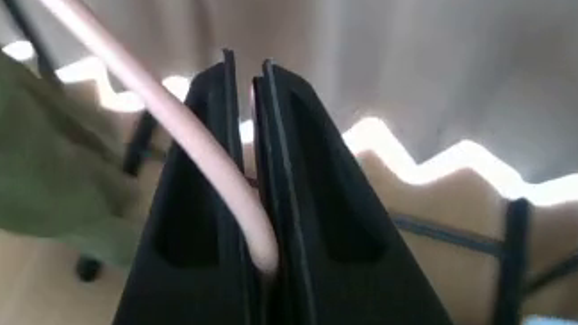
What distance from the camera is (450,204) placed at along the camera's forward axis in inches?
43.55

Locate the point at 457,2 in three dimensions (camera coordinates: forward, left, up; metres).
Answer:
(0.773, -0.215, 0.208)

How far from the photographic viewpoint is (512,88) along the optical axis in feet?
3.074

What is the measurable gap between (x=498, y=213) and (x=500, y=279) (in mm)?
126

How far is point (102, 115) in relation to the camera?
1.189 meters

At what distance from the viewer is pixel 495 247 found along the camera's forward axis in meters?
1.080

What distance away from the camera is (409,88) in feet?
3.225

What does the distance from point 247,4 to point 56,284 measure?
64.1 cm

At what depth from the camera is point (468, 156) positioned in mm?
1122

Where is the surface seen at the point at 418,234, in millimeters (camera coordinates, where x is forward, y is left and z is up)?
(1080, -221, -124)

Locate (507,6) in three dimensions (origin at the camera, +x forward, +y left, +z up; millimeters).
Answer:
(770, -275, 201)

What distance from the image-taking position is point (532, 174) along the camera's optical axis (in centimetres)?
113.3

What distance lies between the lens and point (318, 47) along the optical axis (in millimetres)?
931

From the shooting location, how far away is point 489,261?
106.9 centimetres

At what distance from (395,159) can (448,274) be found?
0.221 metres
